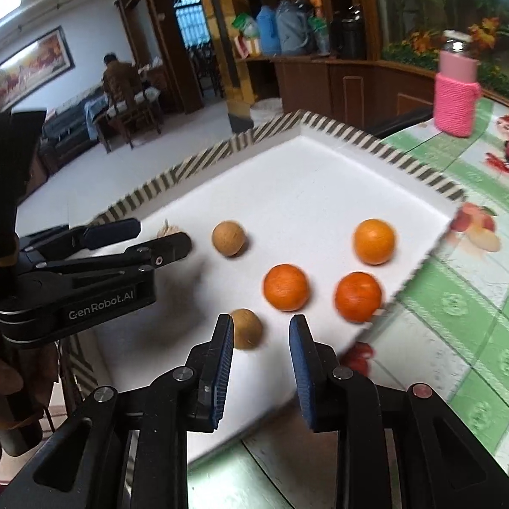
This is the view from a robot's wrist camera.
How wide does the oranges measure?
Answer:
32 mm.
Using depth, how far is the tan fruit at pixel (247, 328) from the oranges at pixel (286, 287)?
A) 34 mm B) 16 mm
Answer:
A
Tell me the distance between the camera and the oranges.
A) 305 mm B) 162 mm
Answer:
B
